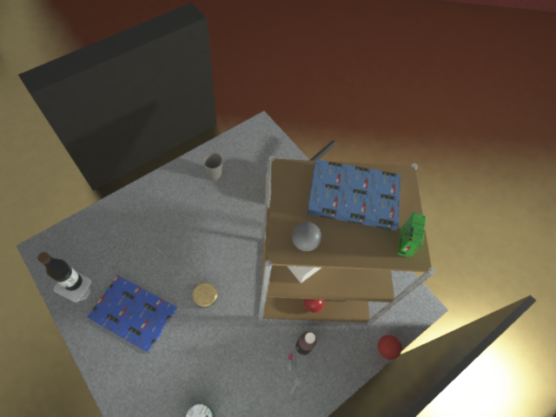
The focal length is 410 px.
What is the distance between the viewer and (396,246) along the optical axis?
3.246 feet

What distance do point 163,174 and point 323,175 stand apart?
2.817 ft

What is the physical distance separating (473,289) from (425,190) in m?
0.648

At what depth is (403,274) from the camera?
1.544 meters

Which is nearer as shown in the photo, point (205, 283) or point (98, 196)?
point (205, 283)

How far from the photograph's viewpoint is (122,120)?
2.154m

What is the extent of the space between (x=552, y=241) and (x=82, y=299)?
8.349ft

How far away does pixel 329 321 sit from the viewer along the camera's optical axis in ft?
4.726

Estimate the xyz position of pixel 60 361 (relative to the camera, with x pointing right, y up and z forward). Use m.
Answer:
(-1.063, -0.750, 1.989)

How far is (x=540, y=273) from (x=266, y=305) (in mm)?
1808

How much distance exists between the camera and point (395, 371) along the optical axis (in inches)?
66.39

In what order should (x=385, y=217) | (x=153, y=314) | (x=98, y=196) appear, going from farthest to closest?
1. (x=98, y=196)
2. (x=153, y=314)
3. (x=385, y=217)

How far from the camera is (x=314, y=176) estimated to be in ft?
3.402

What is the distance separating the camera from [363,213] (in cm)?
99.8

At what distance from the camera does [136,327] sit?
1.372 m

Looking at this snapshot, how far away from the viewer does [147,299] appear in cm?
141.9

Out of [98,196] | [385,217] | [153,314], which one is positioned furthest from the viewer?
[98,196]

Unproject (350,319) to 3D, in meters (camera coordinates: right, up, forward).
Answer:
(0.251, -0.384, 1.440)

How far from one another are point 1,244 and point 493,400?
269.4 centimetres

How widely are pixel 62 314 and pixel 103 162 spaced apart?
1.137 meters

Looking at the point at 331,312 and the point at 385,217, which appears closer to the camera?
the point at 385,217

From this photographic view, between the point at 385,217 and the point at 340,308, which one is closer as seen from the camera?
the point at 385,217

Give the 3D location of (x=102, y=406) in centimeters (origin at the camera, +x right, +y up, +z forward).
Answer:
(-54.6, -61.4, 126.8)
